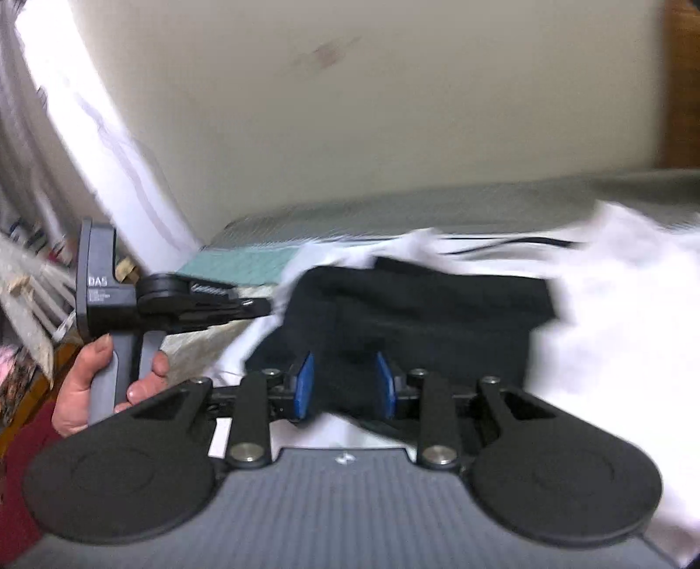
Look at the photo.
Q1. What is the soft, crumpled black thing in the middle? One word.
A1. cloth

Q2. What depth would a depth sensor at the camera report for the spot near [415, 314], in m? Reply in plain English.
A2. Seen from the camera, the spot near [415, 314] lies at a depth of 0.208 meters.

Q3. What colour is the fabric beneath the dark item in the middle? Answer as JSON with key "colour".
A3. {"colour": "white"}

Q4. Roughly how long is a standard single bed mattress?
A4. About 190 cm

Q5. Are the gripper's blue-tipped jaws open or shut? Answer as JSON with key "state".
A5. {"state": "open"}

